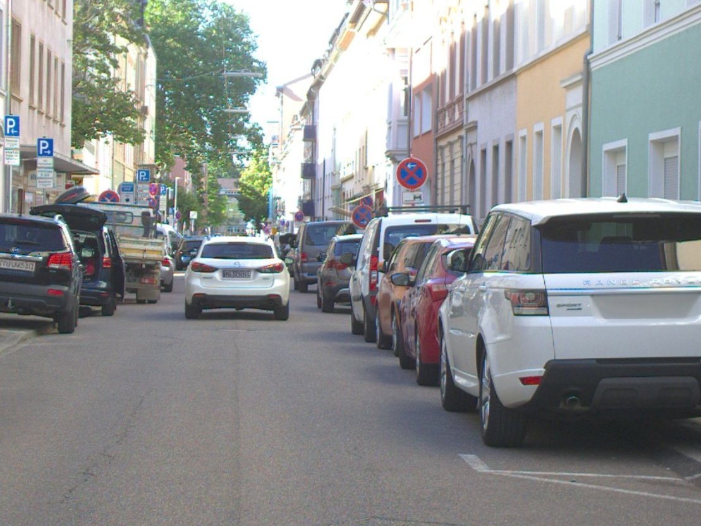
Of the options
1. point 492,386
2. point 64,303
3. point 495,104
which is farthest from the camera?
point 495,104

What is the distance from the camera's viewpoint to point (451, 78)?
65450mm

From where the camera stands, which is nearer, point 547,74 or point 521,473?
point 521,473

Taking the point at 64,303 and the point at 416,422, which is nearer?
the point at 416,422

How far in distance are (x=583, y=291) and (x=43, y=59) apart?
1893 inches

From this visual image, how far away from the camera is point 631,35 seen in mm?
34521

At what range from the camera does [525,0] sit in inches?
1868

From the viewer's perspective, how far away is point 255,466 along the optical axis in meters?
13.4

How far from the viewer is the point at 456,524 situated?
11.3 metres

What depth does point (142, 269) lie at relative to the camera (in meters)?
47.0

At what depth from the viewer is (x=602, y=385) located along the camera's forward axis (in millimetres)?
14400

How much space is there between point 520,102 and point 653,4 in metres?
15.8

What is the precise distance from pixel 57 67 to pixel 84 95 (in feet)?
31.8

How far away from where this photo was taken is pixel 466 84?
60.3 metres

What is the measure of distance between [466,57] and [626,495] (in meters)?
48.2

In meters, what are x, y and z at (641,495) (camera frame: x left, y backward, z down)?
(-1.68, -12.63, 1.34)

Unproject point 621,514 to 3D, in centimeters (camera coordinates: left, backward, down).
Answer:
(-147, -1186, 136)

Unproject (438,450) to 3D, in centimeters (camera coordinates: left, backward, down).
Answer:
(-60, -1474, 126)

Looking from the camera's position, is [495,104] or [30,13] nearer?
[495,104]

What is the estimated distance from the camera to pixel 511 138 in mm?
49902

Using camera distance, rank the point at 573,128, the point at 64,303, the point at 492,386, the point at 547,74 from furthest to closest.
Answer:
the point at 547,74 > the point at 573,128 > the point at 64,303 > the point at 492,386

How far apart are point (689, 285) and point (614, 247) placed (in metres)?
0.57

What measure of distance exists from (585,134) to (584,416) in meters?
24.0
